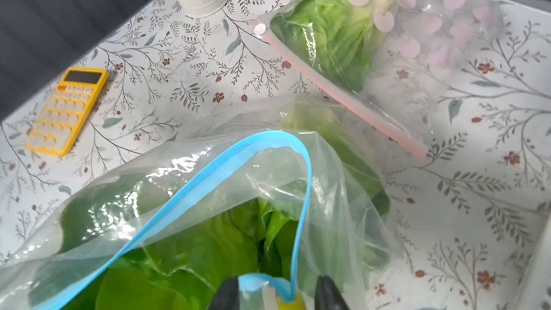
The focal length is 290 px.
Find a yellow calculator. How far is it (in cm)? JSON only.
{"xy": [65, 114], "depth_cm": 44.0}
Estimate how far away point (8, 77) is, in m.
0.527
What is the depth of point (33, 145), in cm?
42.8
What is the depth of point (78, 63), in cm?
51.7
